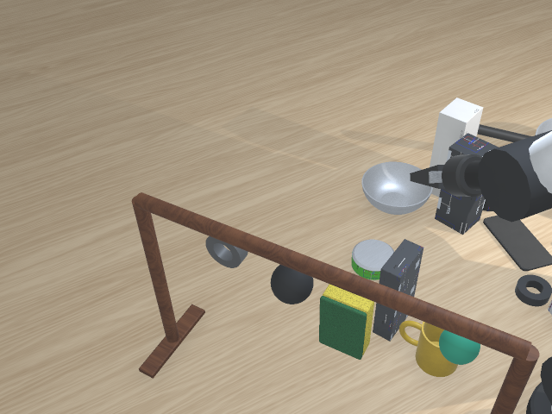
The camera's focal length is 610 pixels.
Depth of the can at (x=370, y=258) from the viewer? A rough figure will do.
119 centimetres
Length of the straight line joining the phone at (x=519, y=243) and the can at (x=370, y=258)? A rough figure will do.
32 centimetres
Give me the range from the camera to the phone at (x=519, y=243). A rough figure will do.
124 centimetres
